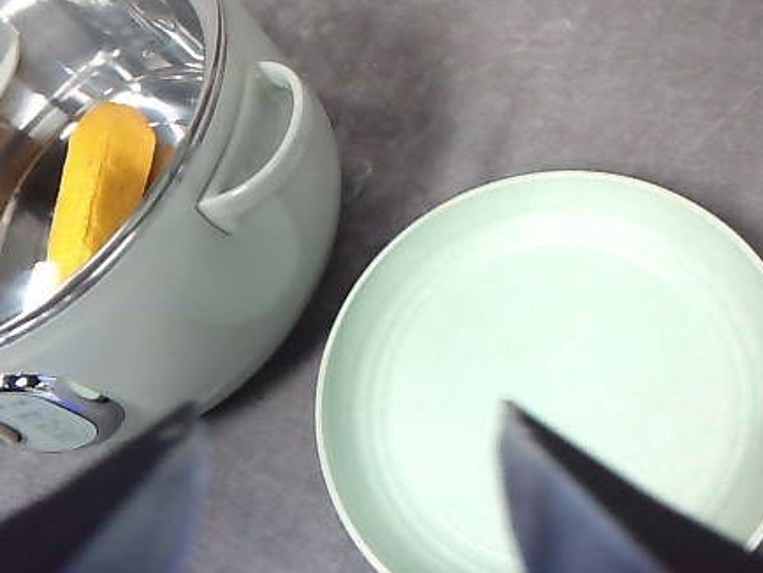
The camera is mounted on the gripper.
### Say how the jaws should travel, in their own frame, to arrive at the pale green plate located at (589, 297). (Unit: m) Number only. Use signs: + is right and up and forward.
0.11, -0.07, 0.21

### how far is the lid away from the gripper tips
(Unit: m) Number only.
0.40

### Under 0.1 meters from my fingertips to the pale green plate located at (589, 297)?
no

